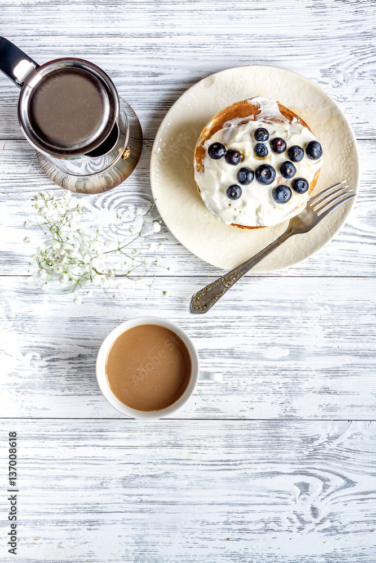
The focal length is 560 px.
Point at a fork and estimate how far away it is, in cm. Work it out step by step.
Location: (293, 228)
Edge pixels: (189, 311), (348, 186)
Apparent size = sqrt((348 - 189)^2 + (311 - 186)^2) = 202 px
Physical size ≈ 19.2 cm
Distance from the camera = focal length * physical size / apparent size = 560 * 19.2 / 202 = 53.2 cm
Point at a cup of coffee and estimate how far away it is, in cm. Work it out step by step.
Location: (148, 368)
Edge pixels: (96, 363), (220, 376)
Apparent size = sqrt((220 - 96)^2 + (376 - 363)^2) = 125 px
Physical size ≈ 11.9 cm
Distance from the camera = focal length * physical size / apparent size = 560 * 11.9 / 125 = 53.3 cm
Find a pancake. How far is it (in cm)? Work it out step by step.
Location: (244, 142)
Edge pixels: (243, 228), (264, 97)
Apparent size = sqrt((264 - 243)^2 + (228 - 97)^2) = 133 px
Physical size ≈ 11.8 cm
Distance from the camera = focal length * physical size / apparent size = 560 * 11.8 / 133 = 49.7 cm
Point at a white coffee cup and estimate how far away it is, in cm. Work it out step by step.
Location: (179, 401)
Edge pixels: (97, 363), (221, 377)
Apparent size = sqrt((221 - 97)^2 + (377 - 363)^2) = 125 px
Physical size ≈ 11.6 cm
Distance from the camera = focal length * physical size / apparent size = 560 * 11.6 / 125 = 52.0 cm
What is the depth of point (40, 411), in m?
0.563
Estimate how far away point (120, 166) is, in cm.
53.4
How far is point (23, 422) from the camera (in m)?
0.561
